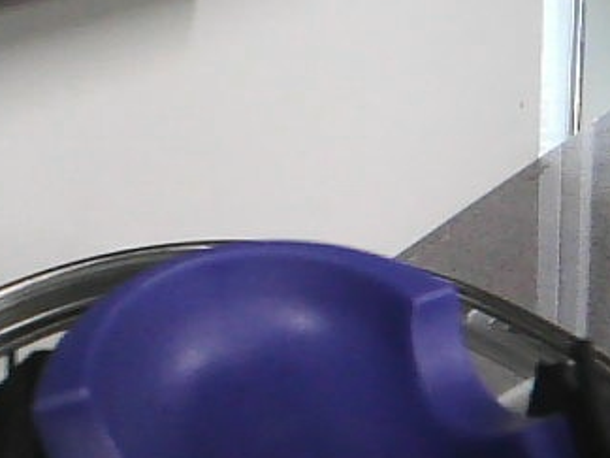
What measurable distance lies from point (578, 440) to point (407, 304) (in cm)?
2.9

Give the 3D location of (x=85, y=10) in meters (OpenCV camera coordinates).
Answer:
(-0.113, -0.112, 0.472)

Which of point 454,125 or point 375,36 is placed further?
point 454,125

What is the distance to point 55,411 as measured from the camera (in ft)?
0.348

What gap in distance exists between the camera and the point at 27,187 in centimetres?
47.8

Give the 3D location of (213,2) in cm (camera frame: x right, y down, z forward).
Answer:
(-5.3, -13.2, 53.3)

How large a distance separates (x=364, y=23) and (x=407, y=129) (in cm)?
10.8

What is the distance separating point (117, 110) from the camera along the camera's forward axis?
0.505 meters

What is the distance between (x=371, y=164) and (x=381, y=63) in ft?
0.253

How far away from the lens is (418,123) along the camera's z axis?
0.725m

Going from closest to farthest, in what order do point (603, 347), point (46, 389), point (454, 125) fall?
point (46, 389) → point (603, 347) → point (454, 125)

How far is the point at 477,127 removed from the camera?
793mm

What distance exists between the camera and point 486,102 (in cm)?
79.3

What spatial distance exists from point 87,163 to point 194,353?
1.289 ft

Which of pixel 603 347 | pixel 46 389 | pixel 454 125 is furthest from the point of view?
pixel 454 125

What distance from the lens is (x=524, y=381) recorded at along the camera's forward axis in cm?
19.8

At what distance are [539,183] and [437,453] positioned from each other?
756 mm

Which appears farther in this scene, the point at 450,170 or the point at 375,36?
the point at 450,170

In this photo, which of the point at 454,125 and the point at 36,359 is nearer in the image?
the point at 36,359

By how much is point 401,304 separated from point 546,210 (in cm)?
70.1

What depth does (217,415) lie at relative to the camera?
121 millimetres

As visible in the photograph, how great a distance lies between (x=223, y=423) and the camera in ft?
0.395

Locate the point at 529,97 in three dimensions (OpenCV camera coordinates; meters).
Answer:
(0.207, -0.121, 0.849)
